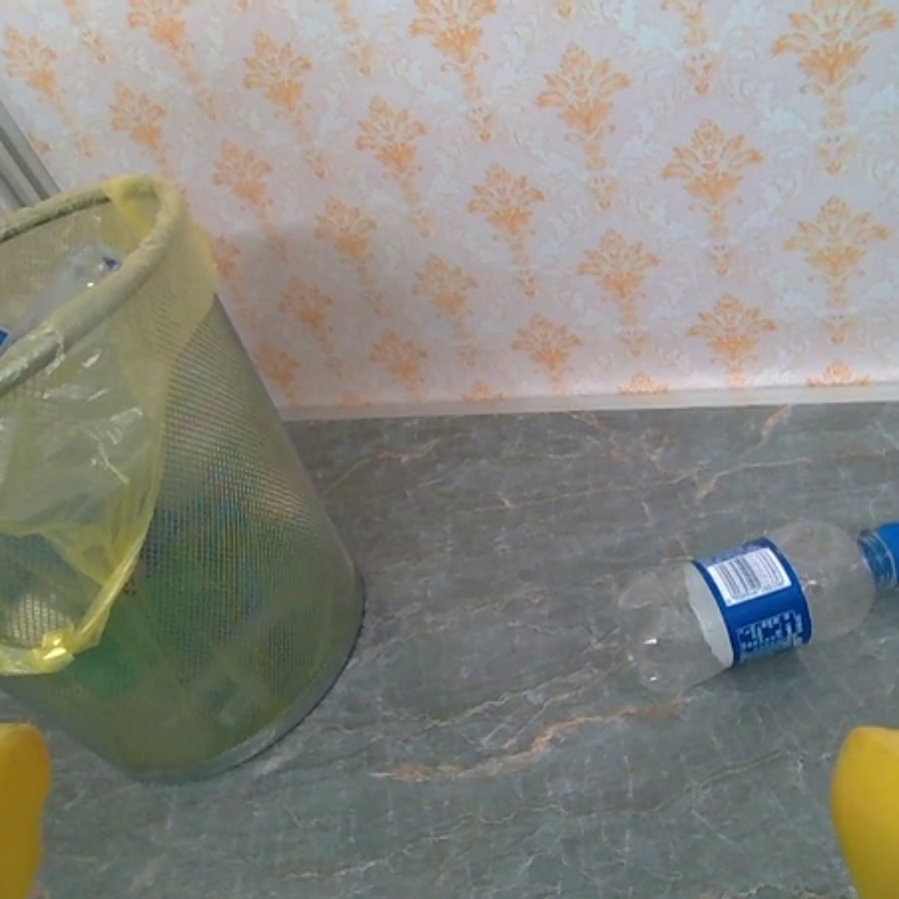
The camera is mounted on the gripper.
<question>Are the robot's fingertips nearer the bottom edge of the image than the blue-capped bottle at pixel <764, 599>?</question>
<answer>yes</answer>
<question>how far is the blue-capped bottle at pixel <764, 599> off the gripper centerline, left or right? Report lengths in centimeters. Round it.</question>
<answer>right by 16 cm</answer>
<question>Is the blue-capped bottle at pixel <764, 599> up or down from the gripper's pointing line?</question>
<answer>down</answer>
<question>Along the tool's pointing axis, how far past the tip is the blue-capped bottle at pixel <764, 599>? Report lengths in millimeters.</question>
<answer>243 mm</answer>
